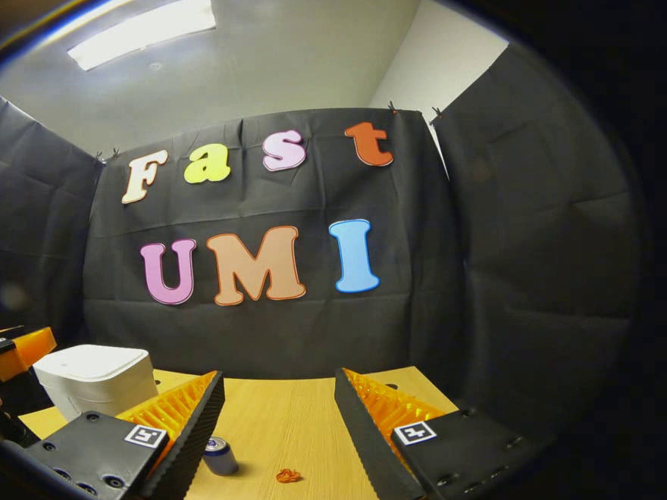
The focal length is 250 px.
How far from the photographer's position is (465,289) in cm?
89.2

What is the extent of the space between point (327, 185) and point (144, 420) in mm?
1008

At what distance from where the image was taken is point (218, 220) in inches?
36.46

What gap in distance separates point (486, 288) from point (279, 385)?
0.84 meters

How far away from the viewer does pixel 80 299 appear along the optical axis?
0.76 meters

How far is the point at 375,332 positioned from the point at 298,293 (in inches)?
12.61

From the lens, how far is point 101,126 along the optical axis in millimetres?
1123

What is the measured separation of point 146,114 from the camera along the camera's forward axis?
129.8cm

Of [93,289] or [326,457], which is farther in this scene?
[93,289]

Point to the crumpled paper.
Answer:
[289,476]

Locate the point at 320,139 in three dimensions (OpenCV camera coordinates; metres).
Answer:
(-0.027, -0.594, 1.074)

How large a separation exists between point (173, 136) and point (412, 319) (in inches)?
62.78

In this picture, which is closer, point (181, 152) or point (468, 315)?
point (468, 315)

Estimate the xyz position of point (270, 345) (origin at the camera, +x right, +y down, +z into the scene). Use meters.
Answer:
(-0.211, 0.383, 0.803)

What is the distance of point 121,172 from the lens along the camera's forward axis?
101.3 centimetres

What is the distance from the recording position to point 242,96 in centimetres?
145.7

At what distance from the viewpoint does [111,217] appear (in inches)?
36.08

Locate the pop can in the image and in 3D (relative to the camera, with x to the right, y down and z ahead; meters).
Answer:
[220, 455], at (-0.147, 0.351, 0.219)

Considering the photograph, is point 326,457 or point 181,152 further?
point 181,152
